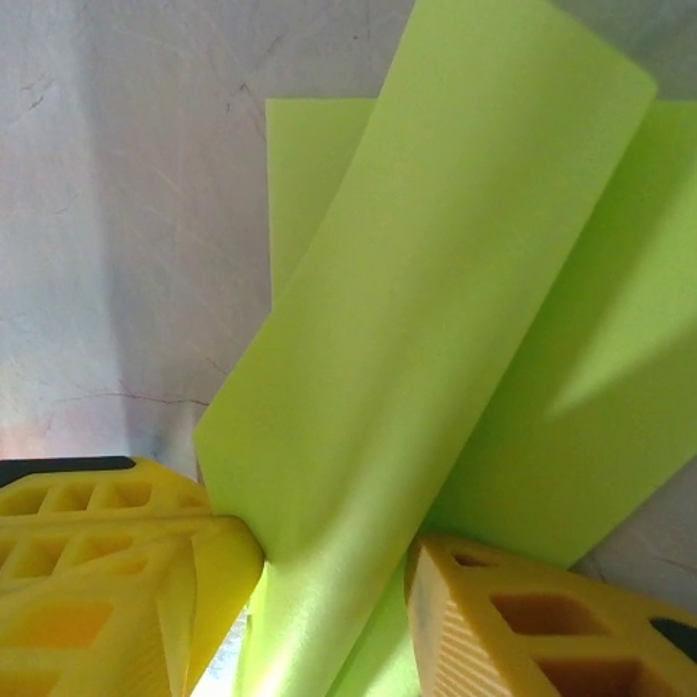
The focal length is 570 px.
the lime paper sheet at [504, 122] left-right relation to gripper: Right.
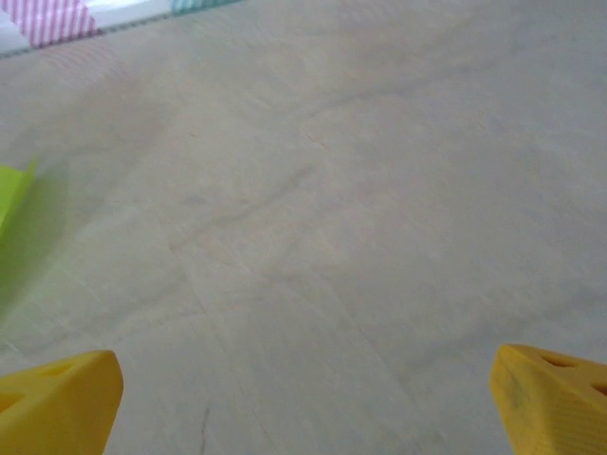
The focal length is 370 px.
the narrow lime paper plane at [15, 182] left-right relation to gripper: Left.
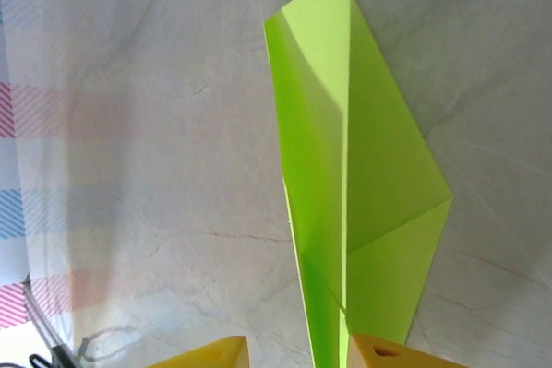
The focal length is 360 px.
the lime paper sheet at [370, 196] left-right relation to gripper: Right.
